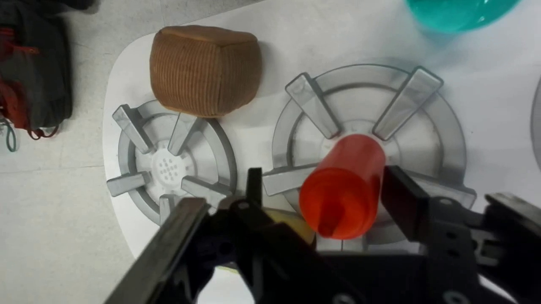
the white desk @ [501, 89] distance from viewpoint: 18.6 cm.
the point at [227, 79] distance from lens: 19.0 cm.
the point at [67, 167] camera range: 109.7 cm.
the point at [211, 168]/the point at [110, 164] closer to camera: The point at [211, 168].
